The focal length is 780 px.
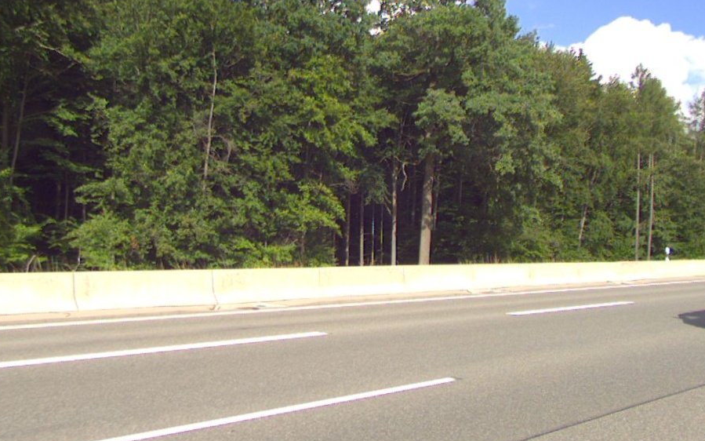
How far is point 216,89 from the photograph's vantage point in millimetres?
46926

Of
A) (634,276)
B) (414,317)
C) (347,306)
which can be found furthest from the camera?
(634,276)

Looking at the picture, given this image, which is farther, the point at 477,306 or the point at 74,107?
the point at 74,107

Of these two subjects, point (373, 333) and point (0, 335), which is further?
point (373, 333)

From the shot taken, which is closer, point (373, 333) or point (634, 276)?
point (373, 333)

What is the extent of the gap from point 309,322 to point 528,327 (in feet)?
12.5

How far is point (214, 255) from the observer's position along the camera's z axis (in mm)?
46443

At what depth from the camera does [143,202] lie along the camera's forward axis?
148ft

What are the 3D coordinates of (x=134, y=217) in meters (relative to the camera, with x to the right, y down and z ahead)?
(-12.95, -0.20, 45.03)

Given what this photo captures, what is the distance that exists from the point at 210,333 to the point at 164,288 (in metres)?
4.55

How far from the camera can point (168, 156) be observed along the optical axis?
4417 cm

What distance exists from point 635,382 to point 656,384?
203 millimetres

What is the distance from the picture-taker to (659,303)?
67.4 ft

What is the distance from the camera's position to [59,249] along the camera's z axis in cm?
5980

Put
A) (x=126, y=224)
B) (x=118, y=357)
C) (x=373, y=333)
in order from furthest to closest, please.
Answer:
(x=126, y=224)
(x=373, y=333)
(x=118, y=357)

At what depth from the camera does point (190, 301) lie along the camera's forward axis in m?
16.7

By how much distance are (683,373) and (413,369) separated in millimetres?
3061

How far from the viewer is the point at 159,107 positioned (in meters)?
45.2

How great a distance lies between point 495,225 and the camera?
6581 cm

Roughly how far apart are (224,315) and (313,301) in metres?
4.04

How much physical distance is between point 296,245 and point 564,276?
83.1 feet

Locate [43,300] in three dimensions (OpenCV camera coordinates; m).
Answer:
(-5.87, 1.46, 14.16)

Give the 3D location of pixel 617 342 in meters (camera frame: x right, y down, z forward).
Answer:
(3.92, 1.77, 12.34)
